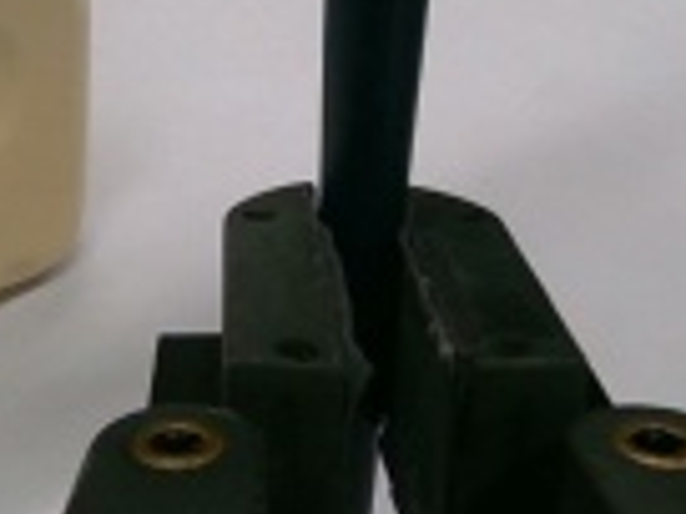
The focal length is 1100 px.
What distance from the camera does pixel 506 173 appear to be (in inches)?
12.39

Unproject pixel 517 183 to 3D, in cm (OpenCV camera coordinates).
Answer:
(4.8, -2.0, 31.1)

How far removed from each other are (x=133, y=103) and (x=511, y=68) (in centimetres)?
12.4

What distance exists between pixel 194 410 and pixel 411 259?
0.03 metres

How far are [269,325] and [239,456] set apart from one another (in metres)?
0.02

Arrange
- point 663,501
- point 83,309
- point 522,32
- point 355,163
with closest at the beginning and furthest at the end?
point 663,501, point 355,163, point 83,309, point 522,32

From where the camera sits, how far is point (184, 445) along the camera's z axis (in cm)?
7.6

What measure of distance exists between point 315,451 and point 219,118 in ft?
0.78

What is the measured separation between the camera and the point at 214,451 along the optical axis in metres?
0.07

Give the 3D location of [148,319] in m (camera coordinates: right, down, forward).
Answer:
(-0.045, 0.015, 0.252)

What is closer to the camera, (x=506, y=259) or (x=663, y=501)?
(x=663, y=501)

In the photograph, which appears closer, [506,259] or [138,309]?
[506,259]

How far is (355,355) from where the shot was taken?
85 mm

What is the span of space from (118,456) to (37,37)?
0.15 m

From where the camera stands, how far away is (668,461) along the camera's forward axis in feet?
0.25

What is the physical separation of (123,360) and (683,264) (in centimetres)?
15.1

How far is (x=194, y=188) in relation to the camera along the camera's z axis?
0.29m

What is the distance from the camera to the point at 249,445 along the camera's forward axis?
7.5 cm

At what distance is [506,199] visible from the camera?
0.31 meters

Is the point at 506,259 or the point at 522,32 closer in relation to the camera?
the point at 506,259

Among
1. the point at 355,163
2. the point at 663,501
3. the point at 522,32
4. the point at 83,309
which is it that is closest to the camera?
the point at 663,501

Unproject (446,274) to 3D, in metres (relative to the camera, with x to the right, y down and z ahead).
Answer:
(0.009, 0.002, 0.096)

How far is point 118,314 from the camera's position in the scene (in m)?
0.25
